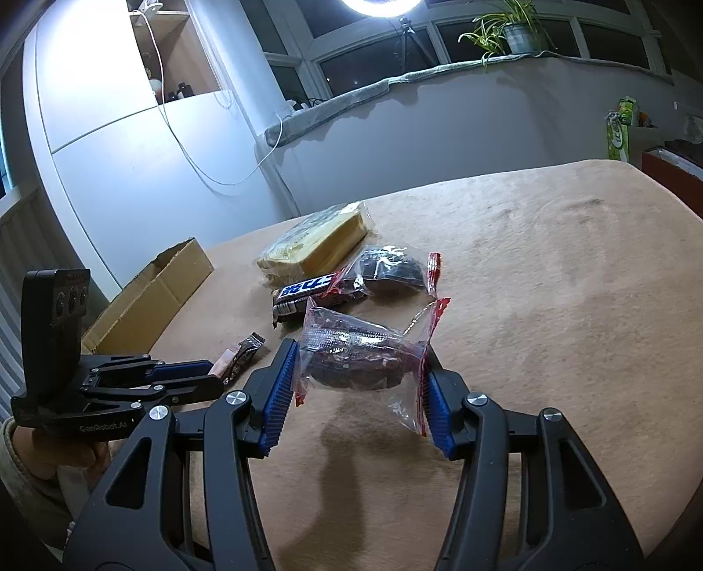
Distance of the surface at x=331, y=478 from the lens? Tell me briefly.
Estimated at 0.104 meters.
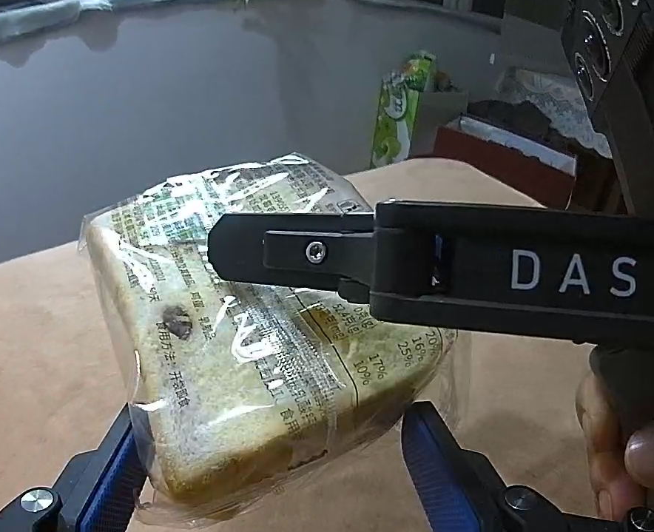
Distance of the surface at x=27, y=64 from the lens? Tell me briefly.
Estimated at 0.534 meters.
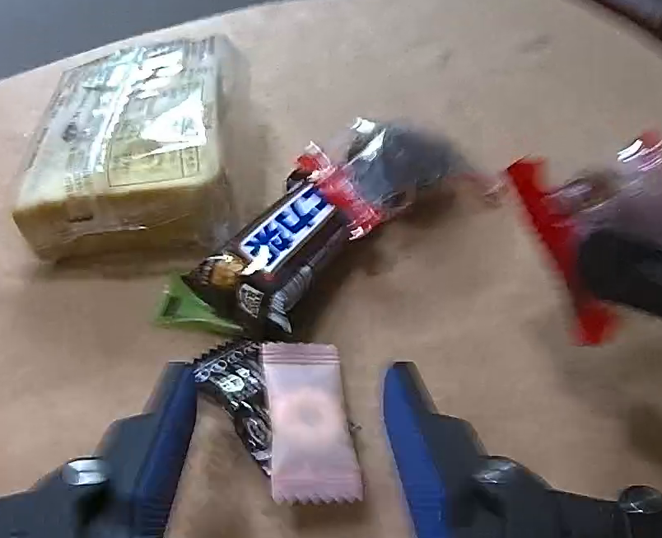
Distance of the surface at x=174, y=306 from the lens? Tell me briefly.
Estimated at 0.166 meters.
